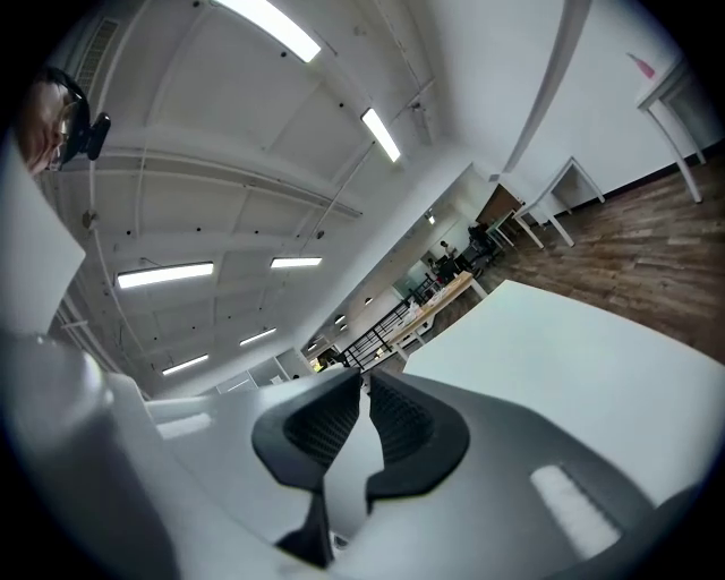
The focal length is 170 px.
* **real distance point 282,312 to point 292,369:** 2.0 m
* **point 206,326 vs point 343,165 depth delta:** 0.7 m
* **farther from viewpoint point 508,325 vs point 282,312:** Point 282,312
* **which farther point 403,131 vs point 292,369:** Point 292,369
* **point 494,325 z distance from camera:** 0.4 m
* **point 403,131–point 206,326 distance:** 6.2 m
